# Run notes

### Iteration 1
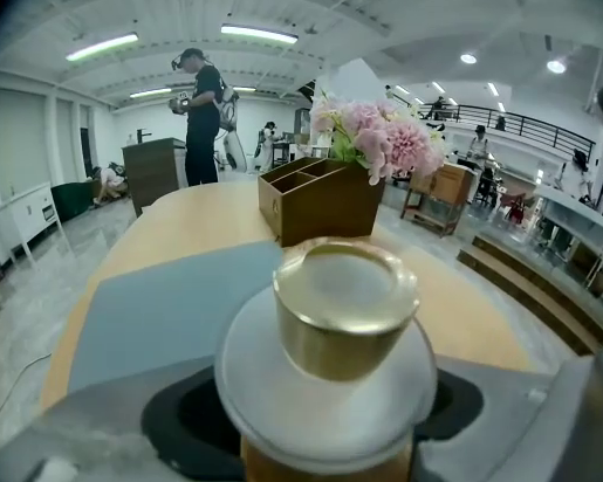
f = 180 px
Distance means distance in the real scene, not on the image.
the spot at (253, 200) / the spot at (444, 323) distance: 0.457 m

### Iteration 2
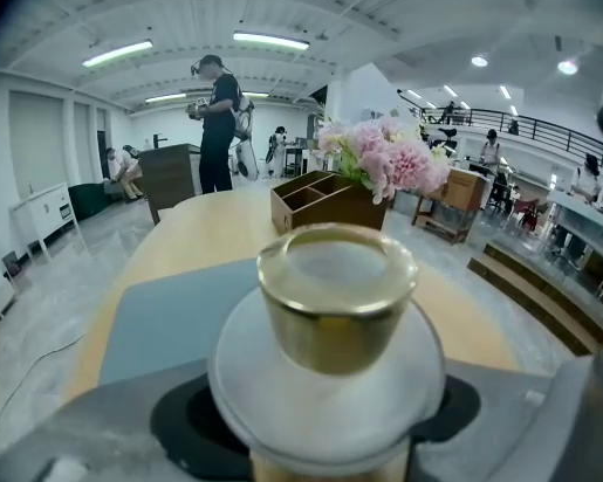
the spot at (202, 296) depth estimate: 0.169 m
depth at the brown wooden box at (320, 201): 0.232 m
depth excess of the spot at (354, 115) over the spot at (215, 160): 2.022 m
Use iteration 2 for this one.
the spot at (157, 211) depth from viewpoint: 1.464 m
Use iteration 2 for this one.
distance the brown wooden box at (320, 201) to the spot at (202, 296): 0.180 m
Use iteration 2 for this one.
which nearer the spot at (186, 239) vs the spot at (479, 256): The spot at (186, 239)
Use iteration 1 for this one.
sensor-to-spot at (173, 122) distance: 3.917 m
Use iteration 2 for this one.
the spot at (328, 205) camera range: 0.237 m
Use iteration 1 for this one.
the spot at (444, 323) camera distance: 0.125 m
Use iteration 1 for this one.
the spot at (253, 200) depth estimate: 0.455 m
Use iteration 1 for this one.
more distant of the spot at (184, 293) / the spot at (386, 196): The spot at (386, 196)
